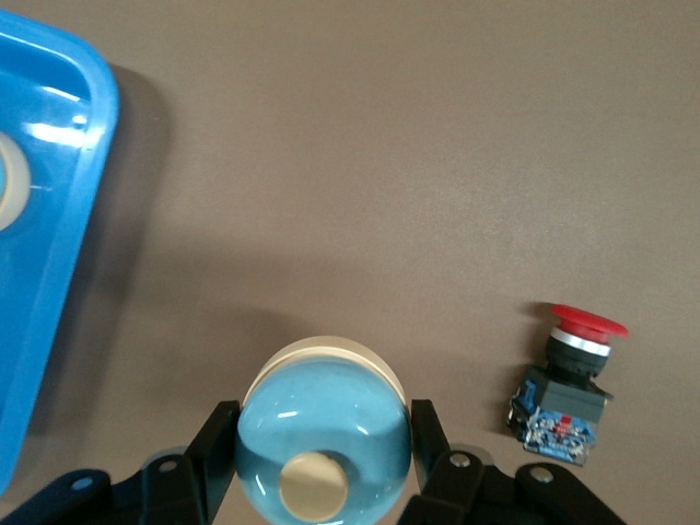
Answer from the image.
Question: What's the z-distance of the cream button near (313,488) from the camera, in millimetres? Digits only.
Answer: 117

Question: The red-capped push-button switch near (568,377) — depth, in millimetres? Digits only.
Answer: 218

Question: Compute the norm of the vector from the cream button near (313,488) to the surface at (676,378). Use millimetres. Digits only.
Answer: 236

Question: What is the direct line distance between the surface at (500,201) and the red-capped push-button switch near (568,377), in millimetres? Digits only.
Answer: 101

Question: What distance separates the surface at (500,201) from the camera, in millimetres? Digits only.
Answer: 240

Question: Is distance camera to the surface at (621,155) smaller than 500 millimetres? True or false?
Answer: True

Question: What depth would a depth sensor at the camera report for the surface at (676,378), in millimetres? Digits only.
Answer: 243

